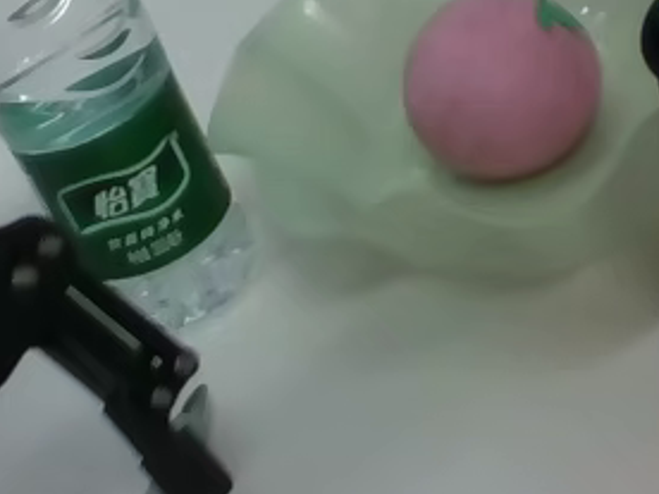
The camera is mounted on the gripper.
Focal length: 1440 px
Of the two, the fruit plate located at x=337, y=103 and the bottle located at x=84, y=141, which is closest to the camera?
bottle
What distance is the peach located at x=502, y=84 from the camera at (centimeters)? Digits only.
45.3
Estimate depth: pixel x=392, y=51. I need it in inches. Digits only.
21.1
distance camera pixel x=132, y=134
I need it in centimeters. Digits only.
44.2
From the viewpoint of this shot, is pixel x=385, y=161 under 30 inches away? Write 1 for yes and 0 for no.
1
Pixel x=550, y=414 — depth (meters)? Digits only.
0.396
